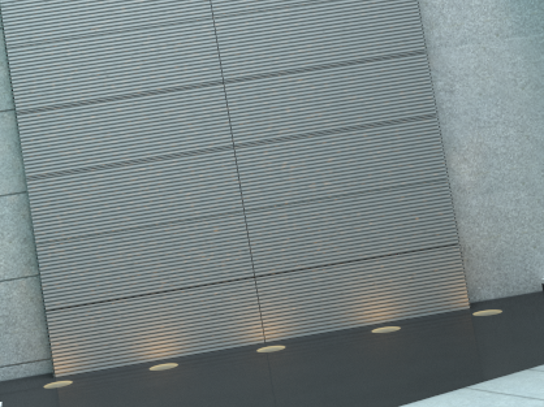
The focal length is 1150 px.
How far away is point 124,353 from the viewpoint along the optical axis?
17.7 ft

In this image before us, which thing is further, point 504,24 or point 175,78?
point 504,24

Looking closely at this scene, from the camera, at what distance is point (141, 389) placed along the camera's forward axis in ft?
15.8

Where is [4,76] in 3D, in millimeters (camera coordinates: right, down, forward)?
(-1291, -612, 5461)

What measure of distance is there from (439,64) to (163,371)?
205 centimetres

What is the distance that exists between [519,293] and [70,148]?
232cm

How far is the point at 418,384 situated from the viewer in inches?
166

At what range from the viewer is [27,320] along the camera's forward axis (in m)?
5.51

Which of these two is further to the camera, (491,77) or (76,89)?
(491,77)

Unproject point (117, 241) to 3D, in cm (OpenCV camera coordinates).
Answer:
(-72, 18, 539)

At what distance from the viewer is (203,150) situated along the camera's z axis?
5.46 meters

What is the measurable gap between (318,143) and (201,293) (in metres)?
0.90

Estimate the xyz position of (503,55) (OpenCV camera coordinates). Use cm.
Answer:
(115, -75, 589)

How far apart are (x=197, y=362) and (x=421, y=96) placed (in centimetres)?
165

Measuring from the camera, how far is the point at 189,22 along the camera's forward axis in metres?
5.43

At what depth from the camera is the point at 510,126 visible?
590 cm

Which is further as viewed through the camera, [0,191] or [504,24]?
[504,24]

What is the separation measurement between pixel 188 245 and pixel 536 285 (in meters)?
1.77

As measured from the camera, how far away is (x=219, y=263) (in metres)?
5.48

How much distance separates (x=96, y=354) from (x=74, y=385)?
1.02ft

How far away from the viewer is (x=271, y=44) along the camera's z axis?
5.50 meters
